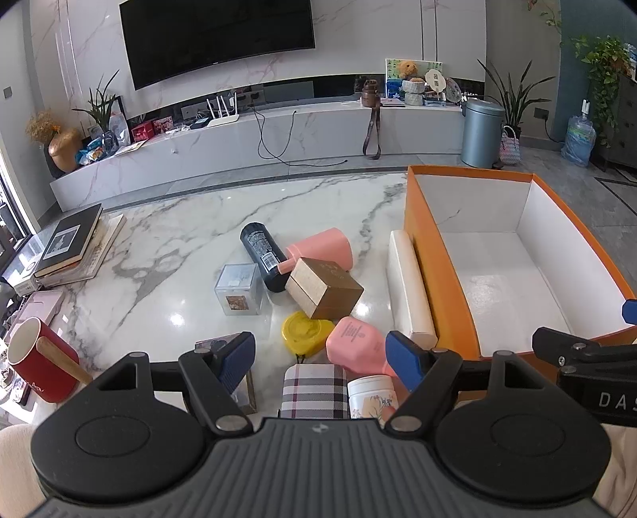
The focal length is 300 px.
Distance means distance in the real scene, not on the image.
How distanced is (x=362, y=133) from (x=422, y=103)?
443mm

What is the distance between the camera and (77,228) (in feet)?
1.576

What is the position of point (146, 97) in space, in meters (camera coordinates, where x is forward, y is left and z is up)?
(1.539, 1.185, 1.153)

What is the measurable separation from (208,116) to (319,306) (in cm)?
183.2

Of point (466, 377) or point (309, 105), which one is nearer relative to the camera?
point (466, 377)

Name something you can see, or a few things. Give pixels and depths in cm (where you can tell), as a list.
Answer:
- clear cube [239, 289]
- black bottle [261, 255]: 38.9 cm
- pink bottle [356, 345]: 26.2 cm
- pink container [323, 247]: 35.6 cm
- marble table [167, 247]: 47.9 cm
- gold box [325, 289]: 28.7 cm

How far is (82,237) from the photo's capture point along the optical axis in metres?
0.458

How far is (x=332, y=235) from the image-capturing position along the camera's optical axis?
1.201 feet

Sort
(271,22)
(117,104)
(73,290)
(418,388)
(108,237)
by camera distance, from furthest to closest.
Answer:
(117,104), (271,22), (108,237), (73,290), (418,388)

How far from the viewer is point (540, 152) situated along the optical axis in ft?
5.745

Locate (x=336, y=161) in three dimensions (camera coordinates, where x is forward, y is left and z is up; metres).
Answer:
(1.659, -0.098, 0.605)

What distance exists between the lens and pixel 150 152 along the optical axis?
5.209ft

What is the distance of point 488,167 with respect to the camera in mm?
1494

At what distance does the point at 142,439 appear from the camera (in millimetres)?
46

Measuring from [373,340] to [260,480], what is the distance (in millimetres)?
233

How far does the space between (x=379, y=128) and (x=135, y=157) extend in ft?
5.131

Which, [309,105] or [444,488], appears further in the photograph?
[309,105]

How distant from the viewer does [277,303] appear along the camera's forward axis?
0.363m
